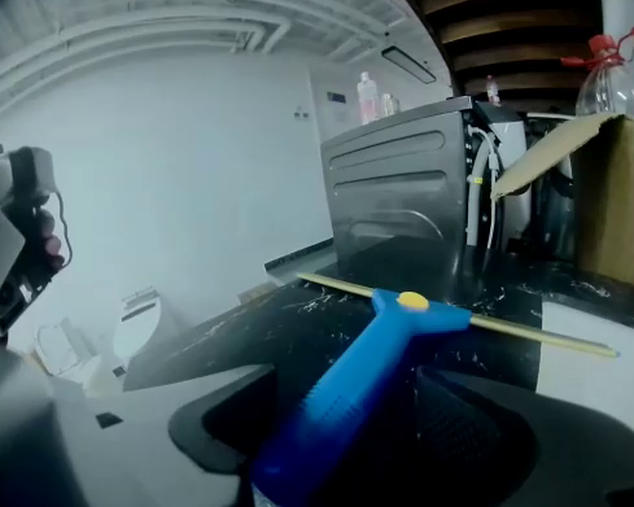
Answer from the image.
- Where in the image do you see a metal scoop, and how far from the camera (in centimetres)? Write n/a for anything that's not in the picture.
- n/a
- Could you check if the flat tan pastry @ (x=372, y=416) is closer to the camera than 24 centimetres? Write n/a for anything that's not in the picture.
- n/a
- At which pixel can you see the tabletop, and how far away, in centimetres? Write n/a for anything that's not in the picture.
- (x=258, y=331), 15.1 centimetres
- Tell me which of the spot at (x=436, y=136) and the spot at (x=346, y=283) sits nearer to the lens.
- The spot at (x=346, y=283)
